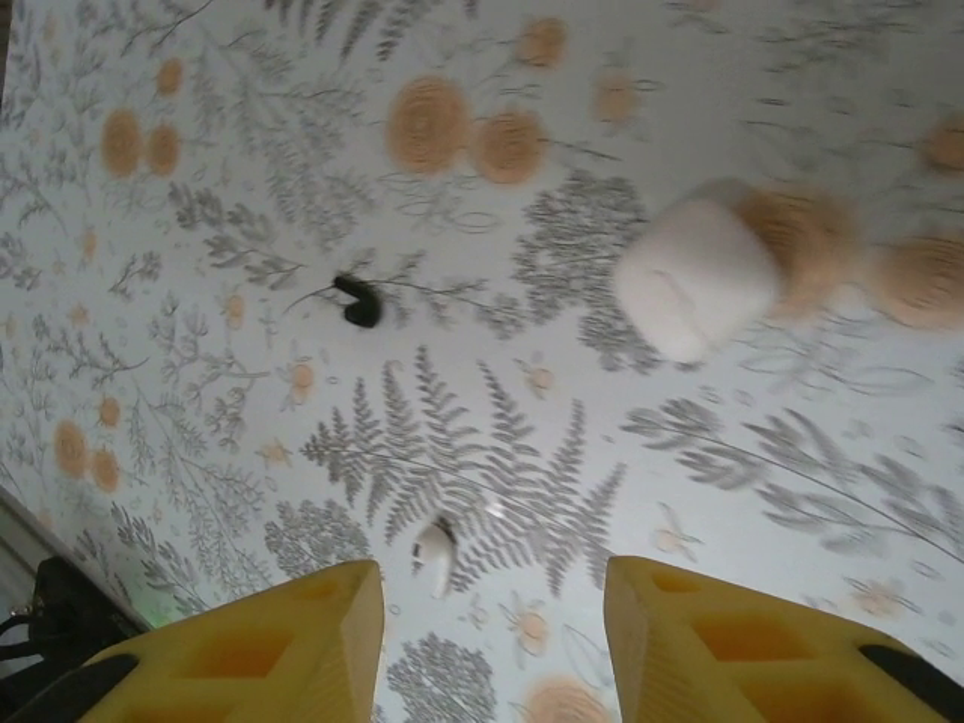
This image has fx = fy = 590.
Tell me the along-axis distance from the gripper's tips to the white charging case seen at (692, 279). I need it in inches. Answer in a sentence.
The white charging case seen at (692, 279) lies ahead of the gripper tips, along the gripper axis, by 4.1 inches.
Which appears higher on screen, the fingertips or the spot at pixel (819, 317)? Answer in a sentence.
The spot at pixel (819, 317) is higher in the 2D image.
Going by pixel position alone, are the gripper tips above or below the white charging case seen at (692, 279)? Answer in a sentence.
In the photo, the gripper tips are below the white charging case seen at (692, 279).
